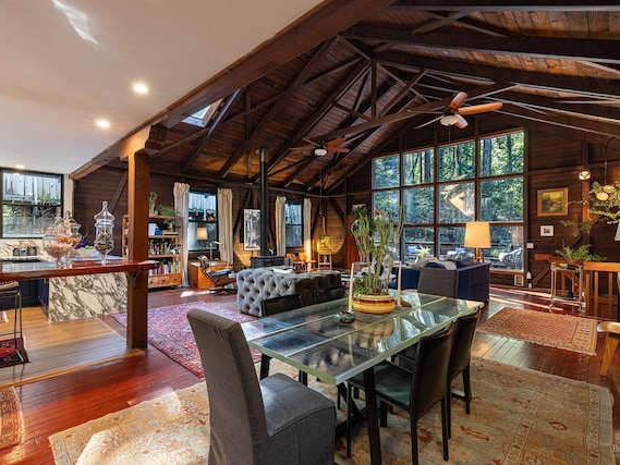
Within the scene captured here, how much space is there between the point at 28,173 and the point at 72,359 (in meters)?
4.63

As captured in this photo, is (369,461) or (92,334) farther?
(92,334)

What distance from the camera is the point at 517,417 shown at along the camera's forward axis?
226 centimetres

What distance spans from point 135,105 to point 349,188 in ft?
28.6

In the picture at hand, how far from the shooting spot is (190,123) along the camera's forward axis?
6.69 m

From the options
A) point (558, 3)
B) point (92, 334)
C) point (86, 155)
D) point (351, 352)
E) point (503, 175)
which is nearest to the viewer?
point (351, 352)

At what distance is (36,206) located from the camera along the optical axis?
231 inches

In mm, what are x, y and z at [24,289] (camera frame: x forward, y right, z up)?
(5205, -4883, -970)

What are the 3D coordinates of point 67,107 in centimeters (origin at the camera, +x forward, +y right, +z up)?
(292, -232, 120)

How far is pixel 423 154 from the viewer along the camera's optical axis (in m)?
9.37

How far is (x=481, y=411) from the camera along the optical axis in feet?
7.67

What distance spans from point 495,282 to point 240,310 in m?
6.46

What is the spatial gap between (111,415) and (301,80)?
5.99 m

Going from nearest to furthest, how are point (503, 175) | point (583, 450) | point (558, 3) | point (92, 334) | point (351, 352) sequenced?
point (351, 352) → point (583, 450) → point (558, 3) → point (92, 334) → point (503, 175)

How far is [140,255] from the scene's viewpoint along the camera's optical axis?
3.46 meters

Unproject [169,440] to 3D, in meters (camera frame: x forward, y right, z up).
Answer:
(1.95, -0.89, -1.32)

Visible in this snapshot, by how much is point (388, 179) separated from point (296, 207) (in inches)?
125

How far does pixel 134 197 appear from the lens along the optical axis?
340 cm

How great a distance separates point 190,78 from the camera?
2392mm

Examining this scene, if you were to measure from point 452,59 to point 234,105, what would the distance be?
4.21m

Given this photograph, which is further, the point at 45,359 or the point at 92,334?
the point at 92,334

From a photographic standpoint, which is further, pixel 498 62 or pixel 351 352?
pixel 498 62

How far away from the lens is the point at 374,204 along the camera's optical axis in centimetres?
1032
